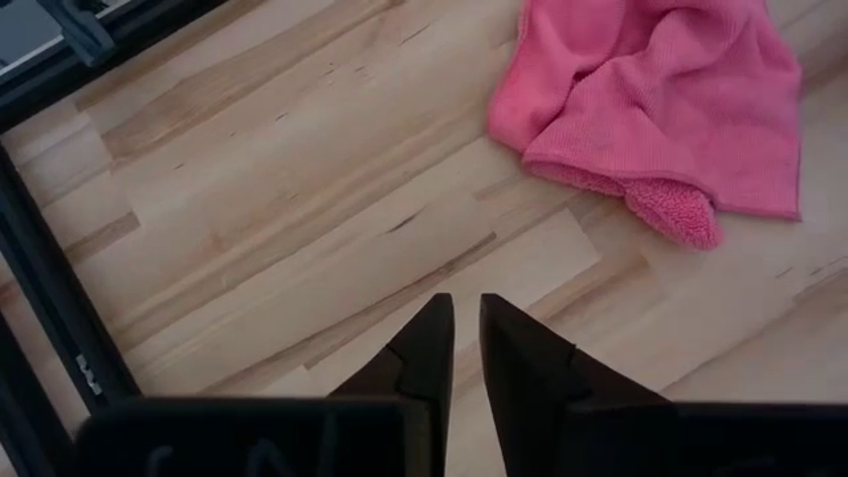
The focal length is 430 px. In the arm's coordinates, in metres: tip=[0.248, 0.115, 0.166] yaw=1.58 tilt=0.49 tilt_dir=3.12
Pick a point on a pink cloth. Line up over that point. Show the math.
Pink cloth: at (643, 110)
Going straight down, the gripper lands at: (438, 309)
Offset right in the picture ≈ 0.126 m
Offset up in the picture ≈ 0.122 m
Picture right, in the arm's axes = (cos(yaw), sin(yaw)) = (cos(1.58), sin(1.58)) = (-0.009, 1.000)
Picture up, in the arm's axes = (-sin(yaw), cos(yaw)) = (-1.000, -0.009)
Move = offset right × picture right + offset up × picture up = 0.126 × (-0.009, 1.000) + 0.122 × (-1.000, -0.009) = (-0.123, 0.125) m
New position = tip + move = (0.248, 0.115) + (-0.123, 0.125) = (0.125, 0.240) m
Distance to move = √((-0.123)² + 0.125²) = 0.175 m
Already lined up (within 0.02 m)? 0.175 ≥ 0.02, so no
